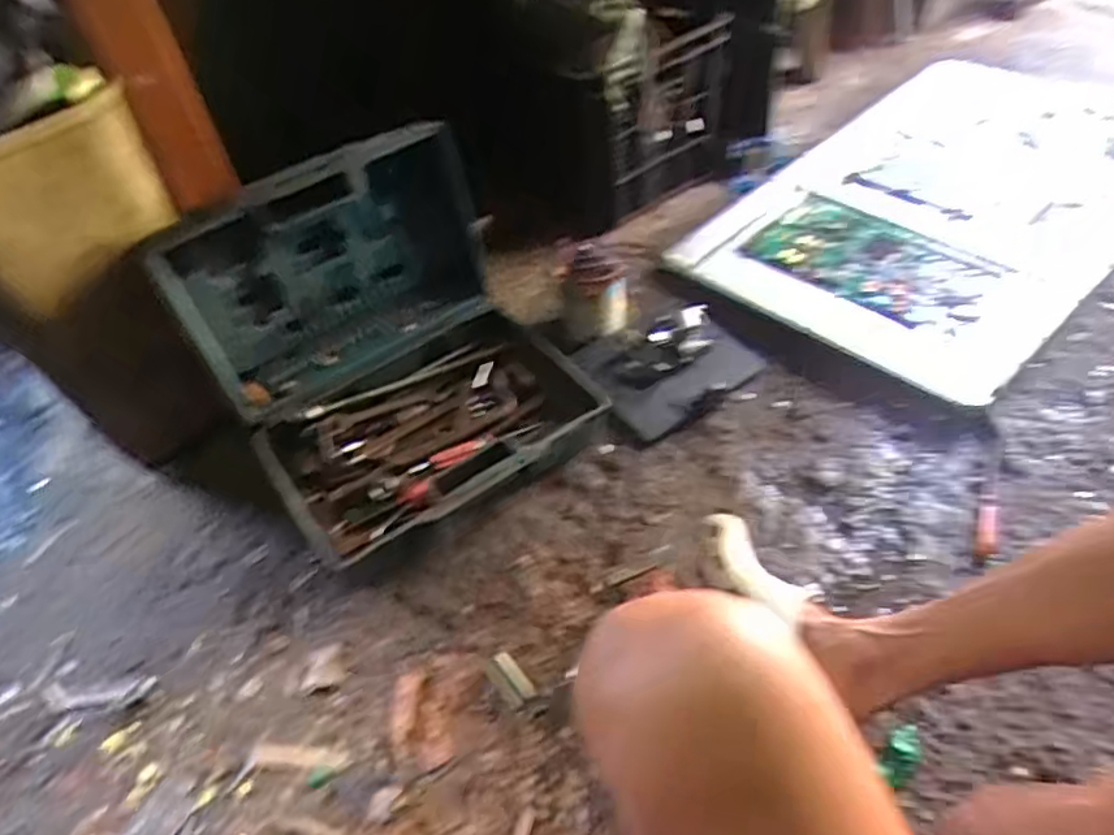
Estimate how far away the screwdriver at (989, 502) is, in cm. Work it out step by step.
Edge pixels: (993, 421), (984, 563)
Real size parallel to the image plane ≈ 17.9 cm
Size in the image = √((993 - 984)² + (563 - 421)²) = 142 px
Focal length ≈ 750 px
Distance from the camera = focal length × real size / size in the image = 750 × 17.9 / 142 = 94.5 cm
